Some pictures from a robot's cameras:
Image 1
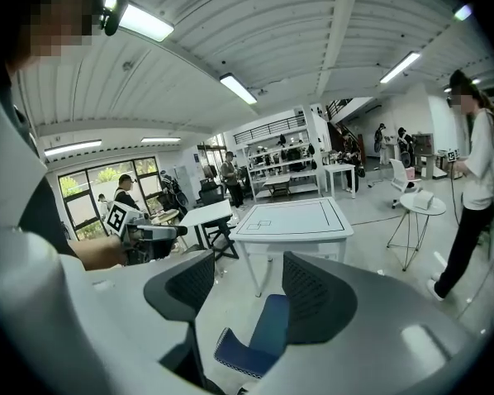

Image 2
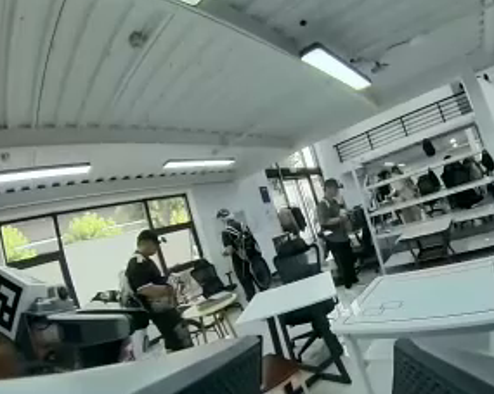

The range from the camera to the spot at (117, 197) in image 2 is 4.85 metres.
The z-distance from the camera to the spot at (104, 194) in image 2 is 4.68 metres.
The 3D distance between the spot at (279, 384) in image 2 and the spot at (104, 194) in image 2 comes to 4.44 metres.
